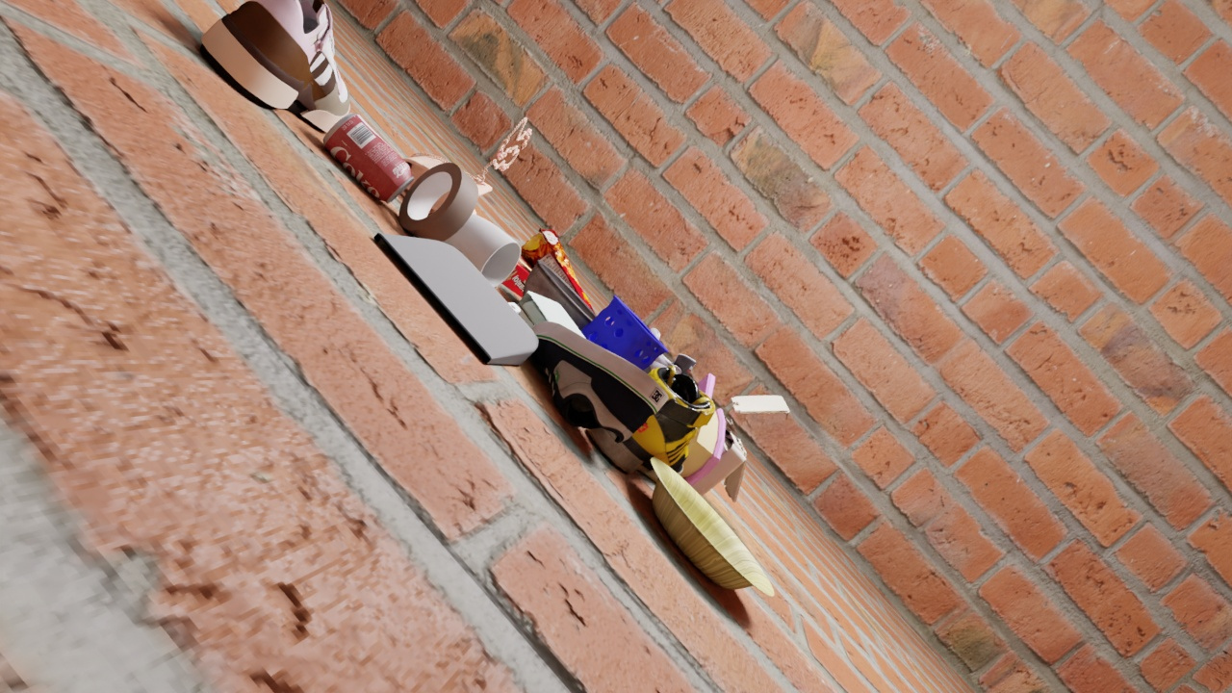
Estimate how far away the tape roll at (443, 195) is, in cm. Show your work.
Opposite edges: (461, 169), (410, 235)
Actual size ≈ 9.5 cm
Size in pixels = √((461 - 410)² + (235 - 169)²) = 83 px
Focal length ≈ 880 px
Distance = focal length · actual size / size in pixels = 880 · 9.5 / 83 = 100.7 cm
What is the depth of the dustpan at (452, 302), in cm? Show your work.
Opposite edges: (403, 236), (522, 364)
Actual size ≈ 18.7 cm
Size in pixels = √((522 - 403)² + (364 - 236)²) = 175 px
Distance = focal length · actual size / size in pixels = 880 · 18.7 / 175 = 94.0 cm
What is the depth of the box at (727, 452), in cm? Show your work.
Opposite edges: (763, 395), (703, 494)
Actual size ≈ 16.7 cm
Size in pixels = √((763 - 703)² + (494 - 395)²) = 116 px
Distance = focal length · actual size / size in pixels = 880 · 16.7 / 116 = 126.7 cm
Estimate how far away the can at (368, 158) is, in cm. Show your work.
Opposite edges: (334, 124), (402, 192)
Actual size ≈ 10.8 cm
Size in pixels = √((402 - 334)² + (192 - 124)²) = 96 px
Distance = focal length · actual size / size in pixels = 880 · 10.8 / 96 = 99.0 cm
